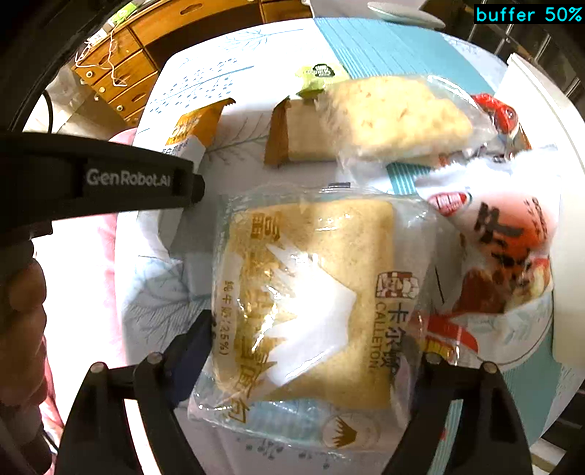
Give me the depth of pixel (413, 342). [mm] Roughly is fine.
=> 80 mm
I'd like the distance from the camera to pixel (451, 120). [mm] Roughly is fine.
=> 95 mm
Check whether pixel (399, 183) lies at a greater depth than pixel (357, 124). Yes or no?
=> Yes
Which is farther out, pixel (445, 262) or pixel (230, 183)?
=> Pixel (230, 183)
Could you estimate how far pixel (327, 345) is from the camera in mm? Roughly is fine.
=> 83 mm
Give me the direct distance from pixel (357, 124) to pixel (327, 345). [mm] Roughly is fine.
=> 114 mm
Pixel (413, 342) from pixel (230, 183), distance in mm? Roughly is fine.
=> 149 mm
